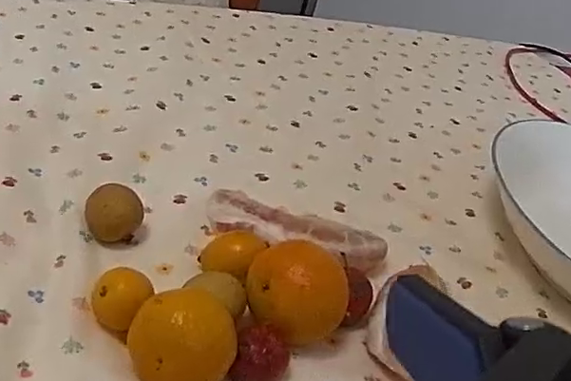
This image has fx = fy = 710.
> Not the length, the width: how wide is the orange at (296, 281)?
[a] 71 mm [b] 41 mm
[b] 41 mm
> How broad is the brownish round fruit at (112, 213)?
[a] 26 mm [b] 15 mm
[a] 26 mm
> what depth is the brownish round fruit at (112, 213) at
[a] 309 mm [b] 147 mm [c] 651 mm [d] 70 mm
[a] 309 mm
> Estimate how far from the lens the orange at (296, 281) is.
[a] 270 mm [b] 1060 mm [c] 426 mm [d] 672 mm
[a] 270 mm
